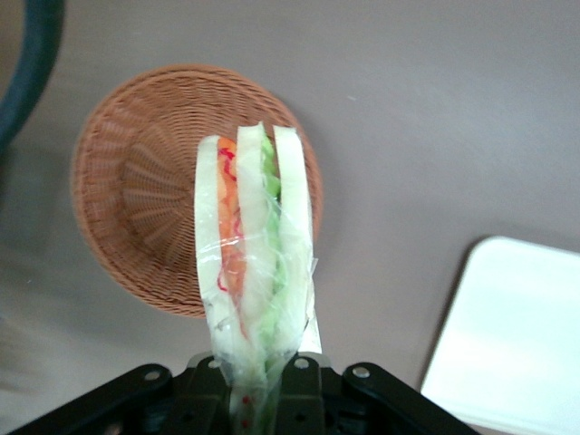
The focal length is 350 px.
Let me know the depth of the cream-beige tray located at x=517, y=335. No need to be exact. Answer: Around 462 mm
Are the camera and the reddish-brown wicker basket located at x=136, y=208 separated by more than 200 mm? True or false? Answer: True
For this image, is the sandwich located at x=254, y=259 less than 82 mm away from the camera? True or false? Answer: False
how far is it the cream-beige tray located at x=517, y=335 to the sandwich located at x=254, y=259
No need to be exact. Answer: Around 466 mm
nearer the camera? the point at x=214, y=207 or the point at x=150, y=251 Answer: The point at x=214, y=207
